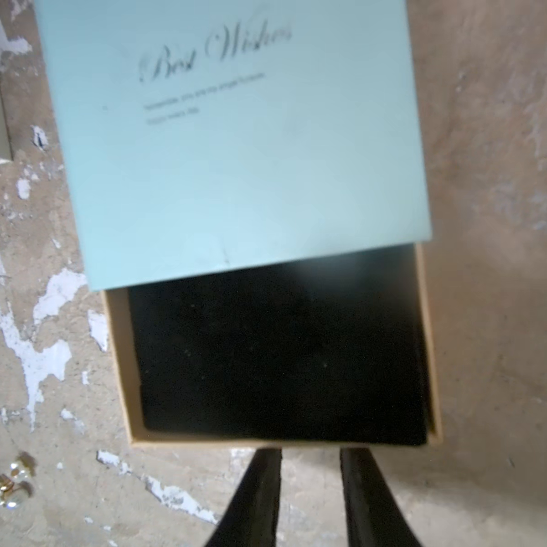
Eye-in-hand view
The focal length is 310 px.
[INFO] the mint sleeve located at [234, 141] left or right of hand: left
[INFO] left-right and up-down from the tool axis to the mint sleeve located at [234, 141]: left: 1.9 centimetres; up: 8.1 centimetres
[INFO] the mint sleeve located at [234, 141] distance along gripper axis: 1.7 centimetres
